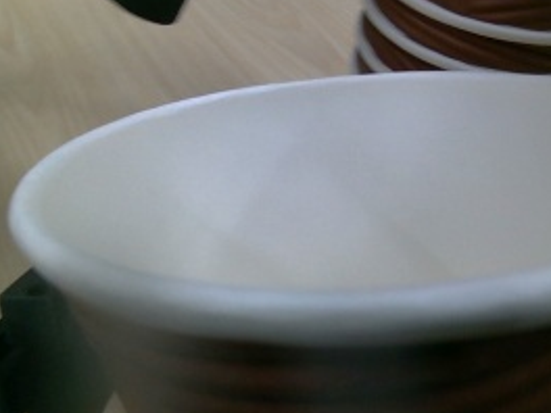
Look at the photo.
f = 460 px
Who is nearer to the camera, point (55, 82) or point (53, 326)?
point (53, 326)
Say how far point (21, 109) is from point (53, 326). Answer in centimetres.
23.5
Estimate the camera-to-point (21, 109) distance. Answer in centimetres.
26.8
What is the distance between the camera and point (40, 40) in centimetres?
31.1
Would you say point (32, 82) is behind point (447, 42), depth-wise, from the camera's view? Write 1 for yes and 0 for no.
1
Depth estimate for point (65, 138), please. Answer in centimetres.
25.3
